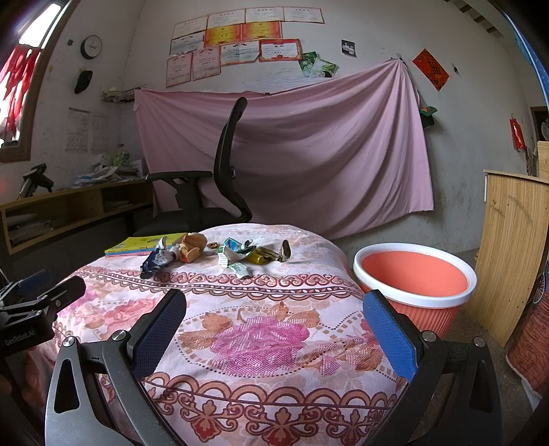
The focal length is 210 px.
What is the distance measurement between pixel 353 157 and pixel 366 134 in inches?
7.11

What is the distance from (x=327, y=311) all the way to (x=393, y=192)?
1.260m

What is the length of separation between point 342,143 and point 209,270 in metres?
1.125

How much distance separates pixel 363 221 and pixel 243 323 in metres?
1.225

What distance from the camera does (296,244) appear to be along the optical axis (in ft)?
1.359

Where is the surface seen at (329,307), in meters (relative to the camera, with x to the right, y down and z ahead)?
(0.061, 0.084, 0.208)

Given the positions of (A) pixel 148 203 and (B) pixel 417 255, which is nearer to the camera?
(B) pixel 417 255

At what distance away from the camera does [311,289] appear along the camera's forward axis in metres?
0.243

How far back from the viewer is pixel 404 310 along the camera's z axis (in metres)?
0.261

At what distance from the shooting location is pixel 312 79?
1087 mm

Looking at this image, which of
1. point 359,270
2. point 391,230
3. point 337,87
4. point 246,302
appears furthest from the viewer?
point 391,230

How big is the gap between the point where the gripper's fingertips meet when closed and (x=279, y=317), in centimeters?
8.9

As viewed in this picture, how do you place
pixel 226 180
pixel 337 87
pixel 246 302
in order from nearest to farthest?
pixel 246 302 < pixel 226 180 < pixel 337 87

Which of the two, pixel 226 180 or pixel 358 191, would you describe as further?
pixel 358 191

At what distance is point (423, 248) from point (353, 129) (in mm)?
945

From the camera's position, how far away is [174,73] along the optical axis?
1068mm

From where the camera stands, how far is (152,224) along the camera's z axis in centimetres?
79.6

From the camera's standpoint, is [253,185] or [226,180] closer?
[226,180]

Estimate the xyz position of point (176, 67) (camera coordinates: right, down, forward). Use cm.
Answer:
(-67.9, -114.9, 105.6)

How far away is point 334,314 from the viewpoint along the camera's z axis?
19.5cm

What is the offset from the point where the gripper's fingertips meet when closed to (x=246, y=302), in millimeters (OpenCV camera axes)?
(-30, 47, 100)

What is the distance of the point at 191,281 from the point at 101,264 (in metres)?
0.269

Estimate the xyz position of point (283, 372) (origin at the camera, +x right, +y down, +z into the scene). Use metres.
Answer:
(0.008, 0.102, 0.126)

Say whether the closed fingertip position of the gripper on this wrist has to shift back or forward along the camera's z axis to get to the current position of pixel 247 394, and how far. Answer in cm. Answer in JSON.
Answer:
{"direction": "back", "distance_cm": 2.2}

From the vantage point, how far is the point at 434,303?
0.746ft

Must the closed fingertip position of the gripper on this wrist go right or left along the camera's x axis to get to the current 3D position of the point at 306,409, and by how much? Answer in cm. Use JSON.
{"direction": "right", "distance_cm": 2.1}

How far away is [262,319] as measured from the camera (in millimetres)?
198
